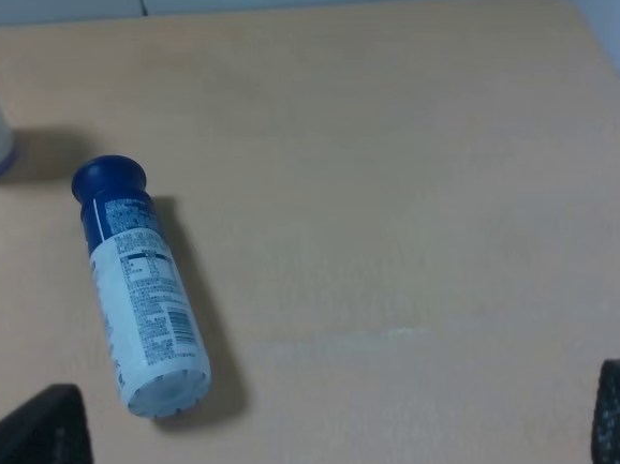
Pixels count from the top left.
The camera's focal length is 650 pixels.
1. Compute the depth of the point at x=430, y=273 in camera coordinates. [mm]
438mm
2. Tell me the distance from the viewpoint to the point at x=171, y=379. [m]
0.351m
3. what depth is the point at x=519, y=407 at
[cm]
37.5cm
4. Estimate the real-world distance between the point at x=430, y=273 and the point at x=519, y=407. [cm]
10.4cm
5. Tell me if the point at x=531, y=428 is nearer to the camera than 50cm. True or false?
True
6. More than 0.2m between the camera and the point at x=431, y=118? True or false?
True
